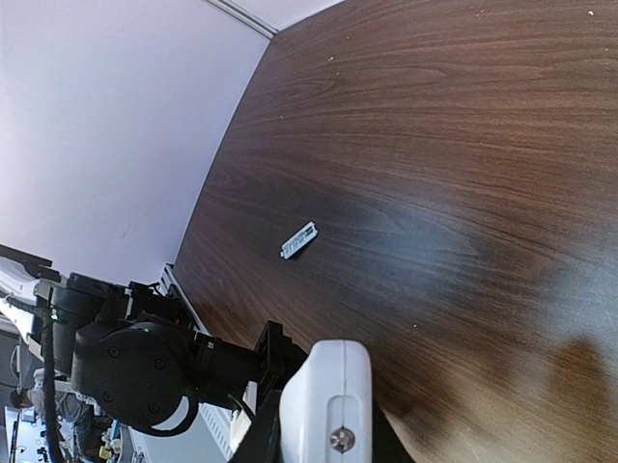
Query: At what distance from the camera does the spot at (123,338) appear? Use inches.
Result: Roughly 5.9 in.
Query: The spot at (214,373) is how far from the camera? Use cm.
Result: Approximately 22.4 cm.
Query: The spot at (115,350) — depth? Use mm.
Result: 146 mm or so.
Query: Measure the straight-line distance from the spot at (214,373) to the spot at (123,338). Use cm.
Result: Roughly 9.5 cm.
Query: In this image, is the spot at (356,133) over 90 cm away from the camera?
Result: no
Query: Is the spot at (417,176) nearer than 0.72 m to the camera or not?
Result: yes
